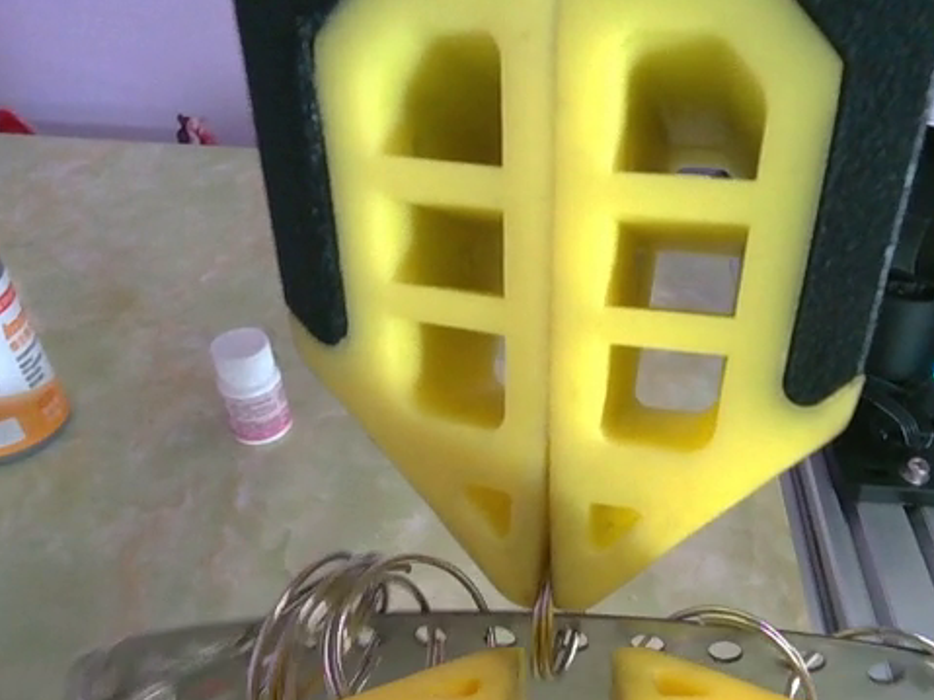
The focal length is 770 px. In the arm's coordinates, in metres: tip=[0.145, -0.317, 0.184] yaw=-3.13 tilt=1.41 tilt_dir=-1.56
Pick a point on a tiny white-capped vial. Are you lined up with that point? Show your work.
Tiny white-capped vial: pixel (248, 373)
Spot straight below the gripper: (566, 636)
Offset right in the picture: about -0.143 m
Offset up in the picture: about 0.219 m
Picture right, in the arm's axes = (cos(yaw), sin(yaw)) = (cos(-3.13), sin(-3.13)) = (-1.000, -0.012)
Picture up, in the arm's axes = (-sin(yaw), cos(yaw)) = (0.012, -1.000)
Move = offset right * picture right + offset up * picture up = -0.143 * (-1.000, -0.012) + 0.219 * (0.012, -1.000) = (0.146, -0.217) m
New position = tip + move = (0.145, -0.317) + (0.146, -0.217) = (0.291, -0.534) m
Length of the move = sqrt(0.146^2 + (-0.217)^2) = 0.262 m
Lined up (within 0.02 m)? 0.262 >= 0.02, so no
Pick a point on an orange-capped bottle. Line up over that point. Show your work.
Orange-capped bottle: pixel (0, 402)
Spot straight below the gripper: (566, 636)
Offset right in the picture: about -0.249 m
Offset up in the picture: about 0.200 m
Picture right, in the arm's axes = (cos(yaw), sin(yaw)) = (cos(-3.13), sin(-3.13)) = (-1.000, -0.012)
Picture up, in the arm's axes = (-sin(yaw), cos(yaw)) = (0.012, -1.000)
Move = offset right * picture right + offset up * picture up = -0.249 * (-1.000, -0.012) + 0.200 * (0.012, -1.000) = (0.251, -0.197) m
New position = tip + move = (0.145, -0.317) + (0.251, -0.197) = (0.396, -0.514) m
Length of the move = sqrt(0.251^2 + (-0.197)^2) = 0.319 m
Already lined up (within 0.02 m)? 0.319 >= 0.02, so no
